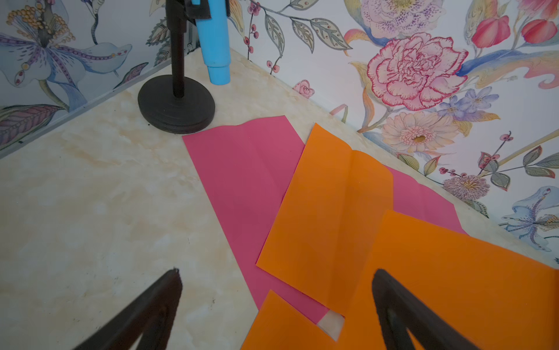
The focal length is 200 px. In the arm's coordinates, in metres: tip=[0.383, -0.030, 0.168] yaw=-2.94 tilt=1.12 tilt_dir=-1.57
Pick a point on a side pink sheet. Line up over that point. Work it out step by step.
Side pink sheet: pixel (245, 157)
Going straight down, the gripper lands at: (225, 301)
Offset right in the picture ≈ 0.006 m
Offset up in the picture ≈ 0.188 m
Picture right, in the arm's axes = (cos(yaw), sin(yaw)) = (cos(-2.94), sin(-2.94)) = (-0.980, -0.200)
Picture up, in the arm's axes = (-sin(yaw), cos(yaw)) = (0.200, -0.980)
Move = offset right × picture right + offset up × picture up = 0.006 × (-0.980, -0.200) + 0.188 × (0.200, -0.980) = (0.032, -0.185) m
Goal = tip + move = (0.383, -0.030) + (0.032, -0.185) = (0.415, -0.215) m
Distance to move = √(0.032² + (-0.185)²) = 0.188 m
Lined up already (within 0.02 m)? 0.188 ≥ 0.02, so no
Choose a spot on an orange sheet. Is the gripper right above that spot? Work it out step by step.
Orange sheet: pixel (338, 196)
Going straight down, the gripper lands at: (225, 301)
Offset right in the picture ≈ 0.177 m
Offset up in the picture ≈ 0.152 m
Picture right, in the arm's axes = (cos(yaw), sin(yaw)) = (cos(-2.94), sin(-2.94)) = (-0.980, -0.200)
Picture up, in the arm's axes = (-sin(yaw), cos(yaw)) = (0.200, -0.980)
Move = offset right × picture right + offset up × picture up = 0.177 × (-0.980, -0.200) + 0.152 × (0.200, -0.980) = (-0.143, -0.184) m
Goal = tip + move = (0.383, -0.030) + (-0.143, -0.184) = (0.240, -0.214) m
Distance to move = √((-0.143)² + (-0.184)²) = 0.233 m
Lined up (within 0.02 m)? 0.233 ≥ 0.02, so no
